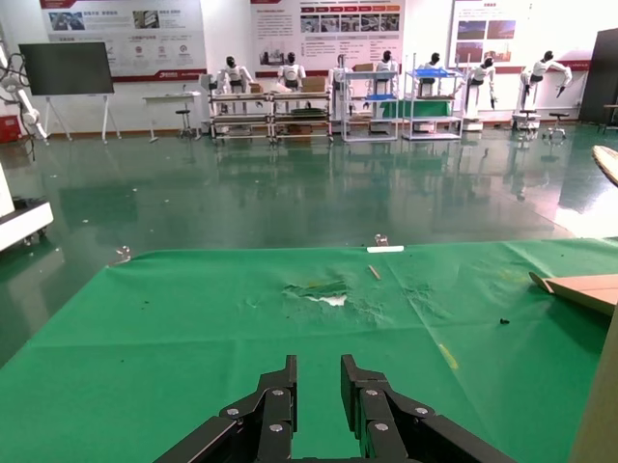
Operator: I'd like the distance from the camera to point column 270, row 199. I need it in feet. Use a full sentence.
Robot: Point column 270, row 199 is at a depth of 10.3 feet.
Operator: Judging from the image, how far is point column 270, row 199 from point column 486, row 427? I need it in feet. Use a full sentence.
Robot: In the real scene, point column 270, row 199 and point column 486, row 427 are separated by 9.3 feet, point to point.
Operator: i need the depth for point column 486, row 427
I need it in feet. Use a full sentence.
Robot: Relative to the camera, point column 486, row 427 sits at a depth of 1.2 feet.
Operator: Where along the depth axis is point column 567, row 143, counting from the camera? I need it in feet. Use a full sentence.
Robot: From the viewpoint of this photo, point column 567, row 143 is 15.3 feet away.
